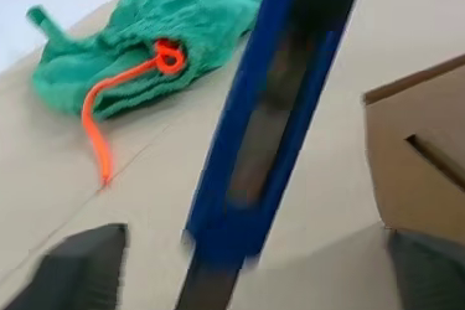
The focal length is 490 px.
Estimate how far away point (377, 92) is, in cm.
17.6
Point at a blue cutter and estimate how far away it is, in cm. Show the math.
Location: (239, 227)
Edges: (218, 125), (296, 153)
Span in the image = √((296 - 218)² + (153 - 125)²) = 83 px
Real span ≈ 1.6 cm
Depth = focal length · real span / span in the image = 490 · 1.6 / 83 = 9.4 cm
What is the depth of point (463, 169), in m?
0.138
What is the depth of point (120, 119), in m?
0.402
